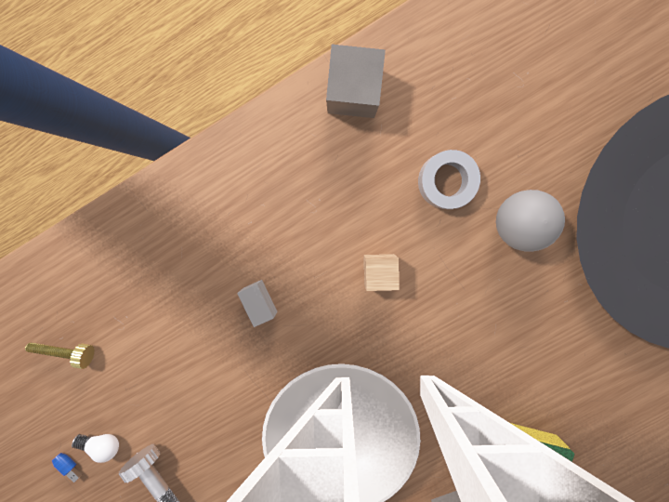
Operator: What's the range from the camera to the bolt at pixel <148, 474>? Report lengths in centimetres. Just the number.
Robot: 38.9
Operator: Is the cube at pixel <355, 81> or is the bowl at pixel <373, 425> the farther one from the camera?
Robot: bowl
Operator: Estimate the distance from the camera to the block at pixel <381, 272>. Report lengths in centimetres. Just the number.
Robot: 35.9
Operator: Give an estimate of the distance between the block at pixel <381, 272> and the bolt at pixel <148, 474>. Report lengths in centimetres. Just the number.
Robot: 31.2
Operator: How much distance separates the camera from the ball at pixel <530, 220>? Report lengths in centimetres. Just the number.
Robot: 33.0
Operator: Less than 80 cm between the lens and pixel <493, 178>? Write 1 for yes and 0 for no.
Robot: 1
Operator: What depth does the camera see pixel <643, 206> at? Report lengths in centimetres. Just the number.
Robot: 37.7
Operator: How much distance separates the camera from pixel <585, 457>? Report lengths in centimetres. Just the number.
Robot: 41.0
